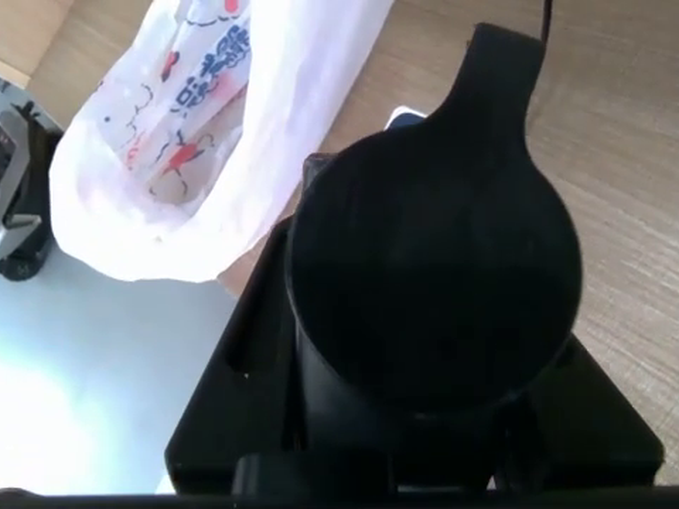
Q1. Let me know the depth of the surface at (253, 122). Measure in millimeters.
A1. About 323 mm.

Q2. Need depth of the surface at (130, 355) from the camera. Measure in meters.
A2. 1.506 m.

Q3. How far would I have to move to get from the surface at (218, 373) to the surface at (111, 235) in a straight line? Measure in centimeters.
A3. About 34.2 cm, straight-line.

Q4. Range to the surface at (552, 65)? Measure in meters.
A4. About 0.306 m from the camera.

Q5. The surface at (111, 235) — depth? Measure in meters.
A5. 0.378 m.

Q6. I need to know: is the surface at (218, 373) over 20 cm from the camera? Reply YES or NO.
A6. NO

